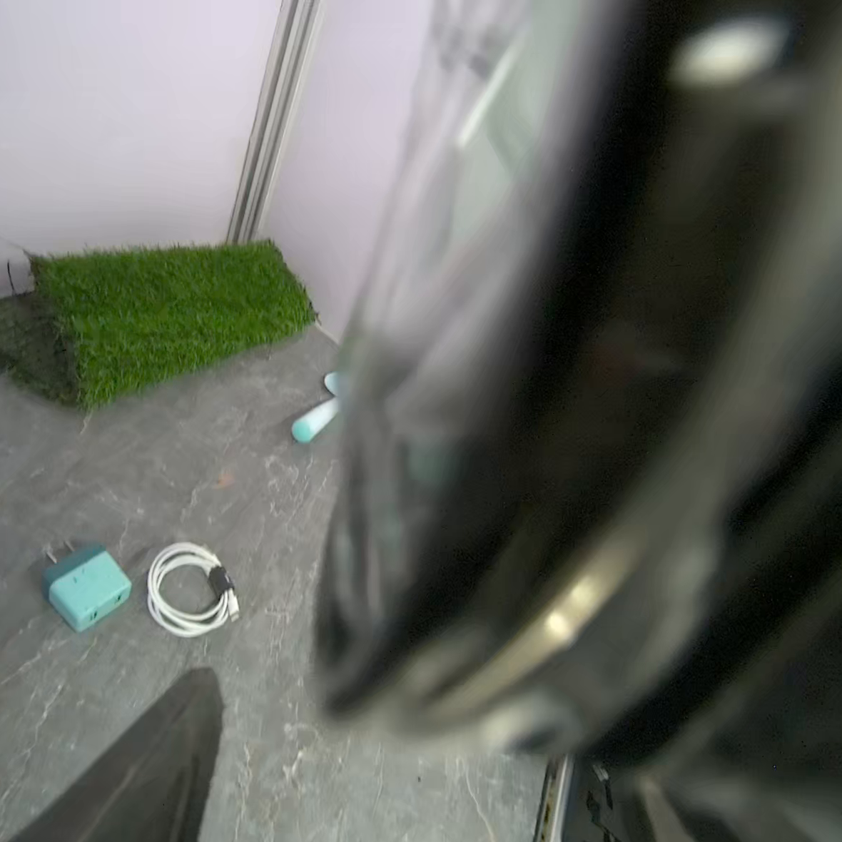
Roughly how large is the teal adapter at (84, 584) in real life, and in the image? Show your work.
True span: about 5.0 cm
Opposite edges: (64, 557), (106, 614)
Span in the image = sqrt((106 - 64)^2 + (614 - 557)^2) = 71 px
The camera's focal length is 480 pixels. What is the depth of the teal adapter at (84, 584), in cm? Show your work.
Depth = focal length * true span / span in the image = 480 * 5.0 / 71 = 33.8 cm
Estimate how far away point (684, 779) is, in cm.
8.1
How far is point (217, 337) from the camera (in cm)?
57.4
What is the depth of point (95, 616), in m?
0.35
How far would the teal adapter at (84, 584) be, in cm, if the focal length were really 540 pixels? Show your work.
Depth = focal length * true span / span in the image = 540 * 5.0 / 71 = 38.0 cm
